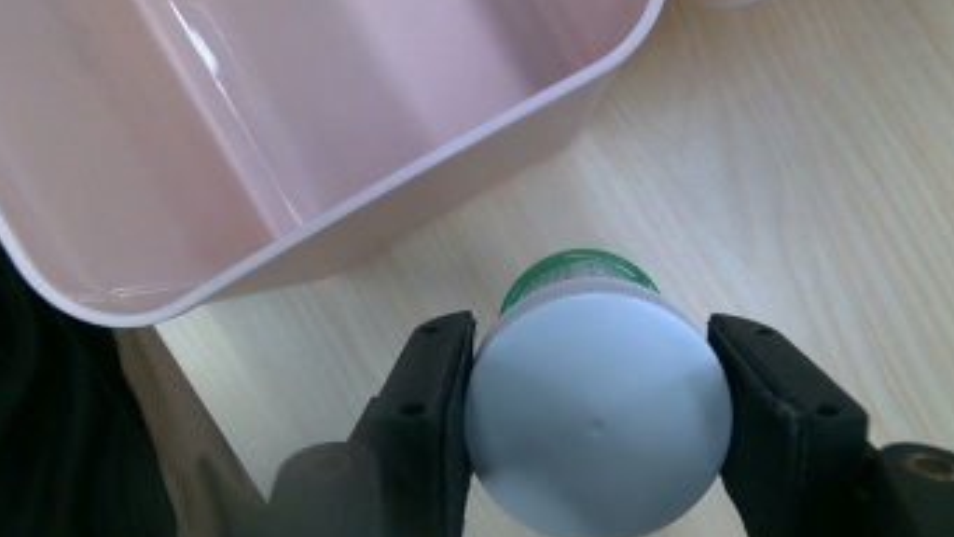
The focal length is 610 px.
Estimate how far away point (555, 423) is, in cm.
8.8
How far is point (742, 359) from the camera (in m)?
0.088
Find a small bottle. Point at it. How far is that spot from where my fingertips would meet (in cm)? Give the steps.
Where the fingertips would meet: pixel (583, 370), depth ≈ 11.2 cm
Small bottle: pixel (597, 404), depth ≈ 8.7 cm
Forward = object depth − fingertip depth = 8.7 − 11.2 = -2.5 cm
Right of the fingertips ≈ 0.0 cm
Down from the fingertips ≈ 0.3 cm
Distance = √(forward² + right² + down²) = √((-2.5)² + 0.0² + 0.3²) = 2.5 cm
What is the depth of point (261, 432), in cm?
26.9
